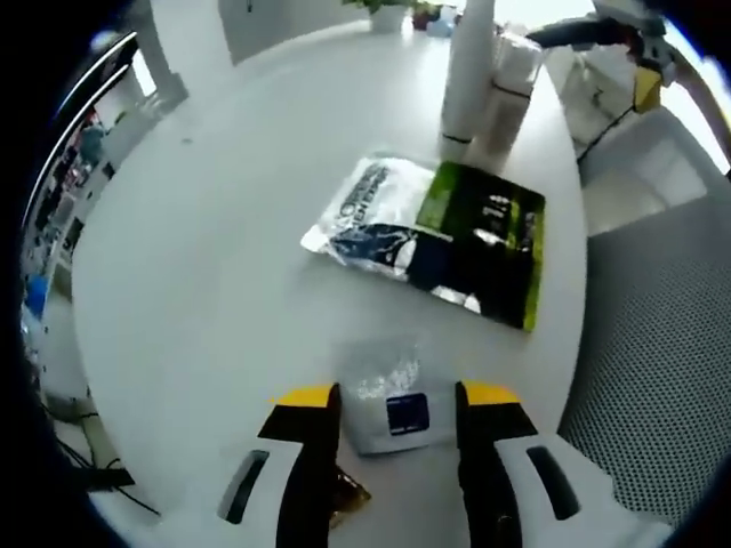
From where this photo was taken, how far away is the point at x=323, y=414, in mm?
I'd say 80 mm.

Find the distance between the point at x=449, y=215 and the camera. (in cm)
It's about 16.0 cm away.

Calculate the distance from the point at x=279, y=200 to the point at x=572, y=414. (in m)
0.273 m

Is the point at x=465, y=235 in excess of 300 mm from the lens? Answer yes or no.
No

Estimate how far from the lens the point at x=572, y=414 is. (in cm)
Roughly 10.9 cm.

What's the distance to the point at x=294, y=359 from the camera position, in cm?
The depth is 13.0 cm.

